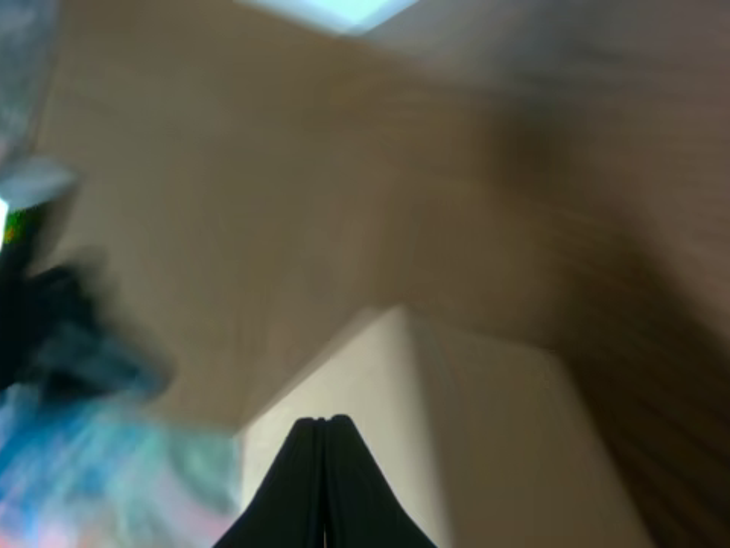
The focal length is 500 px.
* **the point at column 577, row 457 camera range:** 8.1 inches
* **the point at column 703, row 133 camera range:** 8.2 inches
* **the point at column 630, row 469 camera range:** 8.1 inches
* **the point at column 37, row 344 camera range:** 9.1 inches
